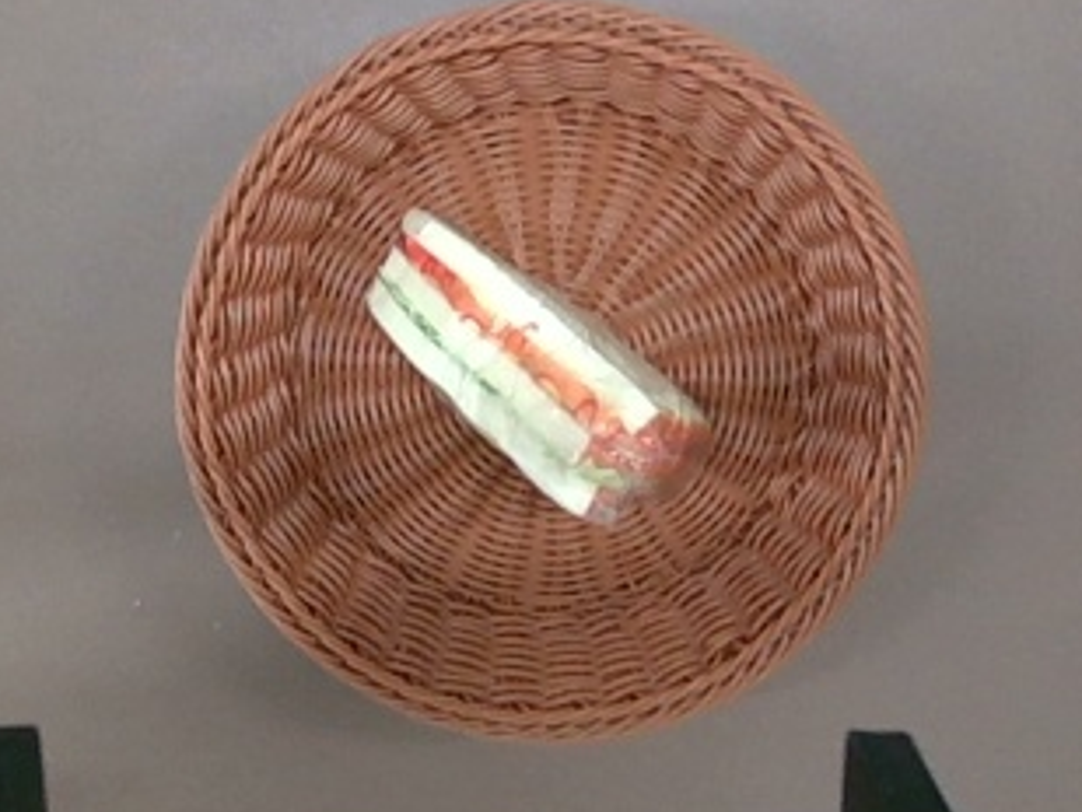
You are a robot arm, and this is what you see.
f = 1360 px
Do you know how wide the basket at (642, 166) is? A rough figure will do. 289 mm.
